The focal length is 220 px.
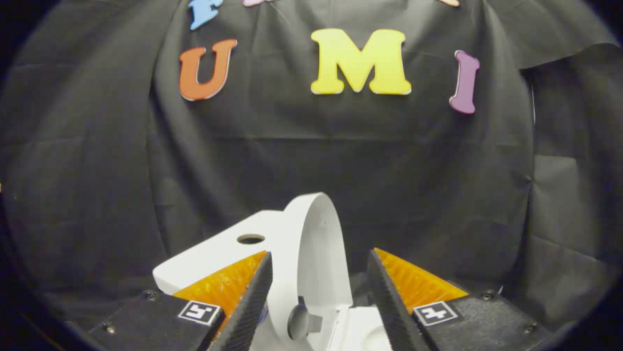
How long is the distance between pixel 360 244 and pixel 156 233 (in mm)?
1051

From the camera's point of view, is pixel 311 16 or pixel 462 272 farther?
pixel 462 272

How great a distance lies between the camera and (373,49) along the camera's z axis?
723mm

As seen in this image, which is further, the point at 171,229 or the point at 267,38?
the point at 171,229

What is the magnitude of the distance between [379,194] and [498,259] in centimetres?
78.0

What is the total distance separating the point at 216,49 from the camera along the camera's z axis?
80.2 cm

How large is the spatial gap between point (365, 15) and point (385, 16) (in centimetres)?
8.5

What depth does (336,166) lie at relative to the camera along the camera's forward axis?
89.2 cm

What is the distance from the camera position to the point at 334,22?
71.7 centimetres

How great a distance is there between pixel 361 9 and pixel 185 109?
3.099ft

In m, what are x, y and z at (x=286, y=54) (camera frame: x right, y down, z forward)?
(-0.113, -0.565, 0.793)

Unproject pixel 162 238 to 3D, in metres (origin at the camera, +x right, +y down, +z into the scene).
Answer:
(-0.826, 0.403, 0.983)

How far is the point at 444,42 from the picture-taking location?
2.194 feet

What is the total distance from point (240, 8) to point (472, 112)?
1.216 metres

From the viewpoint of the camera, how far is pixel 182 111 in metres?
0.873

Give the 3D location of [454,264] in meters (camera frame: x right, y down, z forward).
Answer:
(0.729, 0.543, 0.905)

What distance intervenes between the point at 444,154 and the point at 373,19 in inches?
28.70

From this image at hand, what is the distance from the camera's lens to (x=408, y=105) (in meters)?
0.782

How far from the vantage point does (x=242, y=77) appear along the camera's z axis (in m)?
0.834

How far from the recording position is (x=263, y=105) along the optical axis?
861mm
